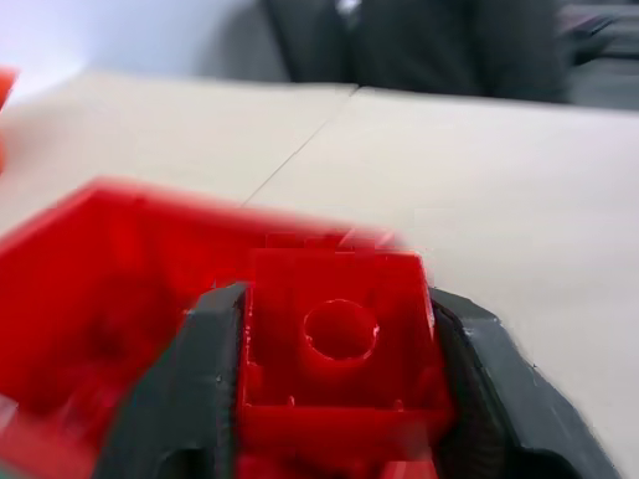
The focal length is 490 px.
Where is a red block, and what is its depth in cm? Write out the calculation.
Location: (334, 343)
Edge pixels: (346, 252), (346, 459)
Apparent span = 459 − 252 = 207 px
Actual span ≈ 3.6 cm
Depth = focal length × actual span ÷ apparent span = 490 × 3.6 ÷ 207 = 8.5 cm
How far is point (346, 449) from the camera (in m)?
0.078
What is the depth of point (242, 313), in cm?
8.7
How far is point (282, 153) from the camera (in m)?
0.471
